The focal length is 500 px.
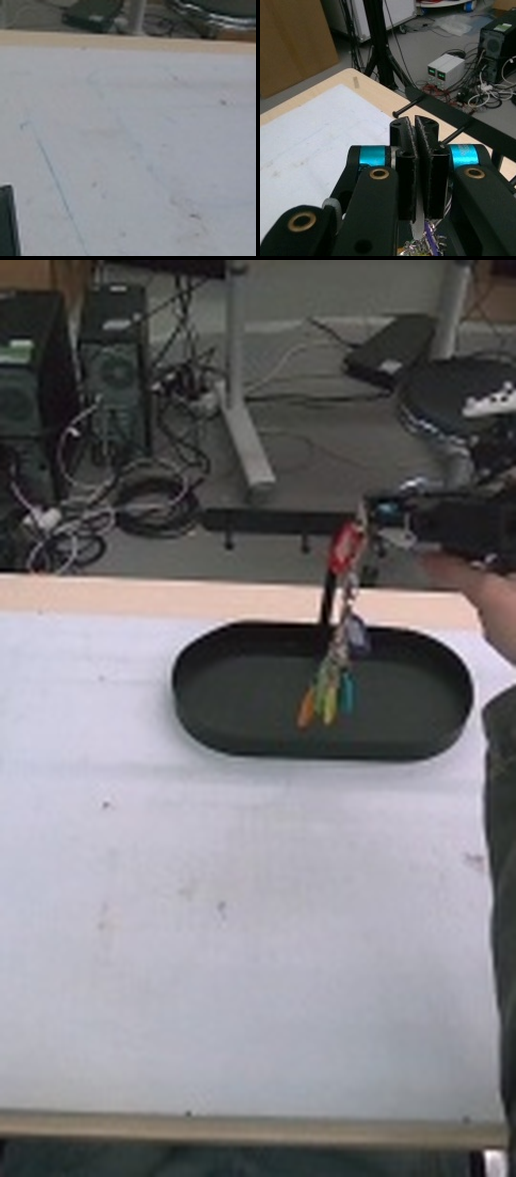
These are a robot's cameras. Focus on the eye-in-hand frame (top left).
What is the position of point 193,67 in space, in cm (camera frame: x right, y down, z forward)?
(6.0, -5.4, 45.2)

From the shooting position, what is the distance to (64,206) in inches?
9.89

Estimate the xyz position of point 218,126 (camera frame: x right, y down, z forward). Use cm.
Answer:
(6.6, -0.1, 35.6)

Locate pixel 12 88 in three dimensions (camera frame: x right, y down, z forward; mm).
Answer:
(-76, -26, 357)

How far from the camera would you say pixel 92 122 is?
1.087 feet

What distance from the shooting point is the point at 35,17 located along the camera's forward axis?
7.511ft

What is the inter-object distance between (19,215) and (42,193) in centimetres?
2.1

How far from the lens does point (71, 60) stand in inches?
16.40

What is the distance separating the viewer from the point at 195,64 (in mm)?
457

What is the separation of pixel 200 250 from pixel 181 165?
0.075m

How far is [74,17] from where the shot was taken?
2.196 m

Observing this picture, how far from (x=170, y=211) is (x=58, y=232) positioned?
60 millimetres

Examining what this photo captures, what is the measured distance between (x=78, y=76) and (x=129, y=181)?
0.138 metres

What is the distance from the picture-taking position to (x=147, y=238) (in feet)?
0.777

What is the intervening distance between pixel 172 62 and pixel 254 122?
0.362ft

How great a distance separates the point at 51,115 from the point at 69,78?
6.1 centimetres

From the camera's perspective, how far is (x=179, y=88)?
405 millimetres

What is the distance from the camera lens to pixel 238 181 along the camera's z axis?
29.4 cm
